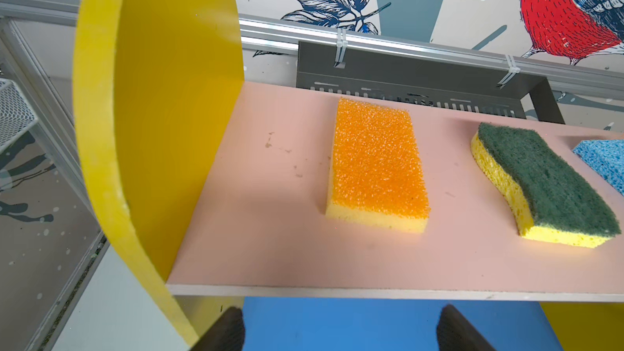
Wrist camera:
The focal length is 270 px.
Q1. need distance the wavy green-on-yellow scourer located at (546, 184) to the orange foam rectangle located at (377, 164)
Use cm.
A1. 13.7 centimeters

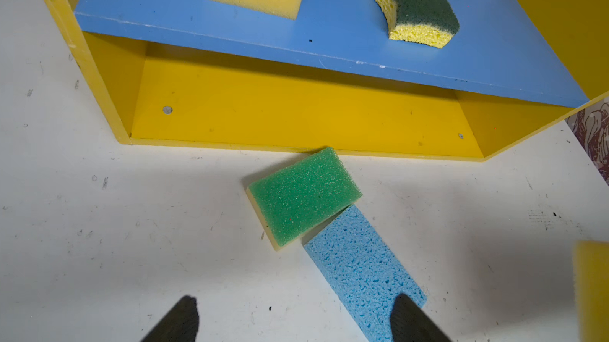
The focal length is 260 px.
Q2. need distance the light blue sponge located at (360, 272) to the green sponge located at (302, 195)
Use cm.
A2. 9.5 centimeters

